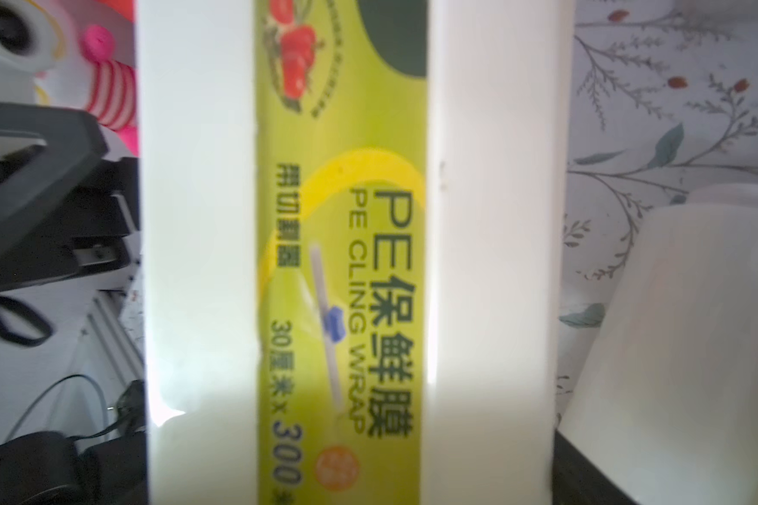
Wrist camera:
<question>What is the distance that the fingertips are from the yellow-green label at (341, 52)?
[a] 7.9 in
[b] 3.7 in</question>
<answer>b</answer>
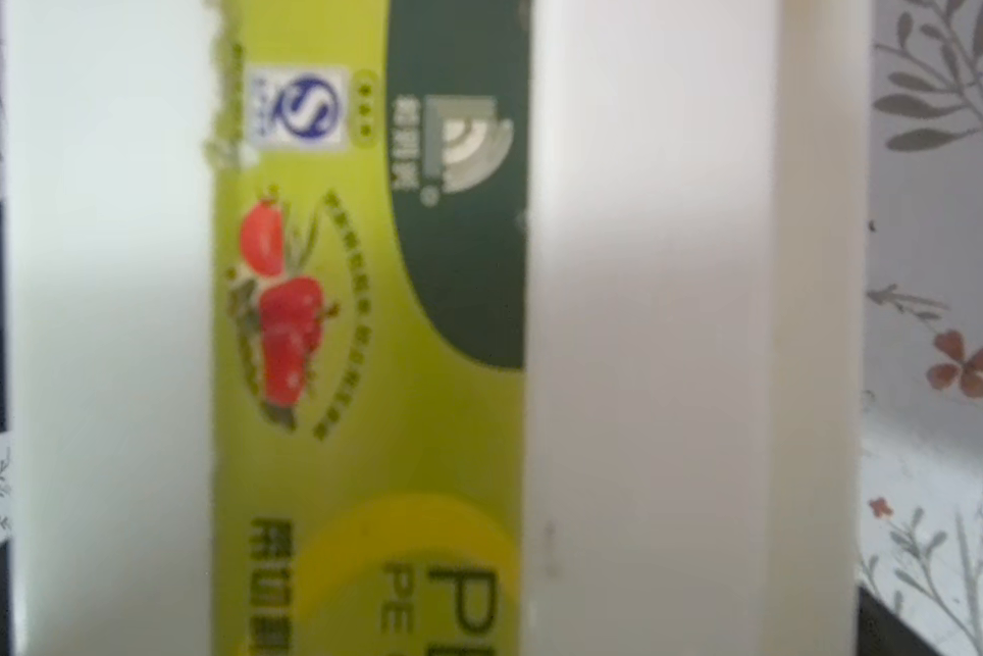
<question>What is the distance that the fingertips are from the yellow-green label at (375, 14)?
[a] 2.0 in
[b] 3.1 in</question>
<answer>b</answer>
